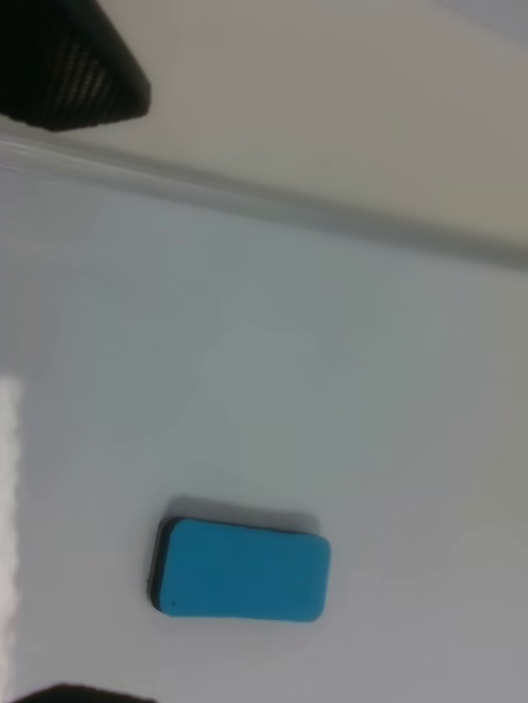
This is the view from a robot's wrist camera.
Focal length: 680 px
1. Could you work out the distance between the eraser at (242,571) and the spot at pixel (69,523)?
~0.102 meters
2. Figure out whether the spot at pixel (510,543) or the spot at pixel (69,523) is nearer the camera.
the spot at pixel (69,523)
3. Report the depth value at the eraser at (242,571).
~0.395 meters
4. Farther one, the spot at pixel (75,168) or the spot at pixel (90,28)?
the spot at pixel (75,168)
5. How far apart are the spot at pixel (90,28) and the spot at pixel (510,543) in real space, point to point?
~0.468 meters
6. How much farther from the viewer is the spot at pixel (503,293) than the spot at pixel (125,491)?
~0.122 meters
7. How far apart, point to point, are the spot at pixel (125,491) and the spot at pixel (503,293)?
~0.305 meters
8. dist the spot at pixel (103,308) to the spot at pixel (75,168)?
~0.081 meters
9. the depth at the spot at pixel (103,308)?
~0.390 meters
